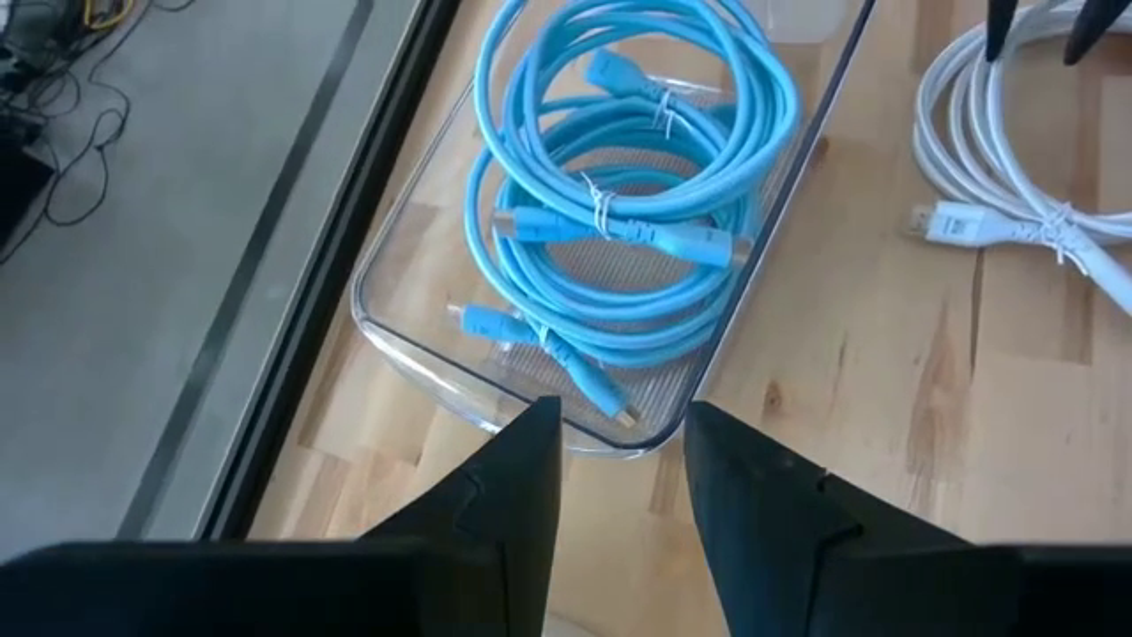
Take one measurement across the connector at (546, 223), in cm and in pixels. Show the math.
True size ≈ 4.2 cm
Opposite edges: (494, 223), (581, 223)
Apparent size = 581 - 494 = 87 px
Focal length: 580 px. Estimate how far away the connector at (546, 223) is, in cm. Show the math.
Depth = focal length * true size / apparent size = 580 * 4.2 / 87 = 28.0 cm
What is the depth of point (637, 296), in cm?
25.9
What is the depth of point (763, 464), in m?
0.077
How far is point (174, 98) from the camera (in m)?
2.106
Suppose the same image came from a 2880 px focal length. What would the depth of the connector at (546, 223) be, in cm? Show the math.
Depth = focal length * true size / apparent size = 2880 * 4.2 / 87 = 139.0 cm
